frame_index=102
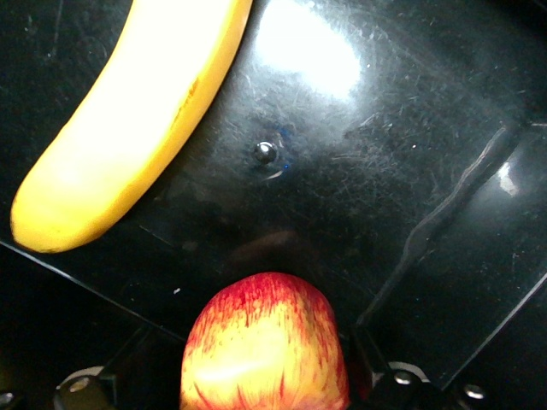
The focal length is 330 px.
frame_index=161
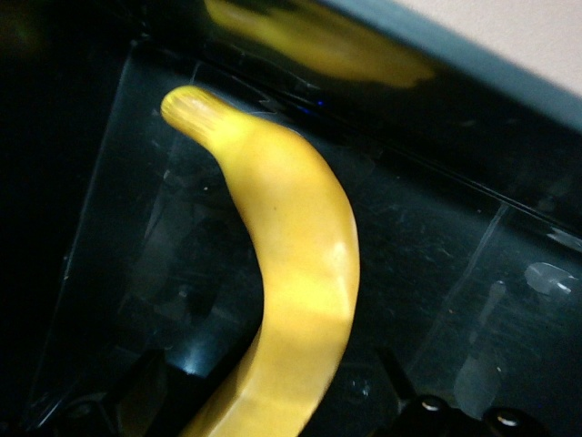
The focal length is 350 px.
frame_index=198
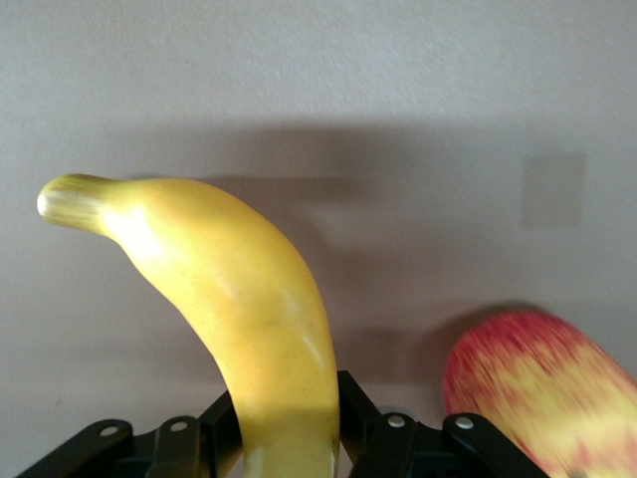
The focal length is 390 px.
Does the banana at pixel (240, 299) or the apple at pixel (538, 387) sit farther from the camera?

Probably the apple.

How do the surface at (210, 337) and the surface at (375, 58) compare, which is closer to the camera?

The surface at (210, 337), by the look of it.

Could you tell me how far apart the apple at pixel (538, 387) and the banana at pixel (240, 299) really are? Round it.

~10 cm

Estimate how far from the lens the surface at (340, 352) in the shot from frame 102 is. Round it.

About 13 cm.

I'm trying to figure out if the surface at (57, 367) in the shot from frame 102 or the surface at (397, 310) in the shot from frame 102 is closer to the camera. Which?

The surface at (57, 367) in the shot from frame 102 is closer.

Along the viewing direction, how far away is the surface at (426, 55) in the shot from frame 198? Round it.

14 cm, roughly.

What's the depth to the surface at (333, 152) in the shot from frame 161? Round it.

Roughly 14 cm from the viewpoint.

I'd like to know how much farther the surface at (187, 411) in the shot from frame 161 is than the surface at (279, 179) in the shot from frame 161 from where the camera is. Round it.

Something like 6 cm.

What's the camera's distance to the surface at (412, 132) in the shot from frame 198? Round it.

It's 15 cm away.

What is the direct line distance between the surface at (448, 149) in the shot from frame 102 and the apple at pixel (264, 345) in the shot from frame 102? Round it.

I get 12 cm.

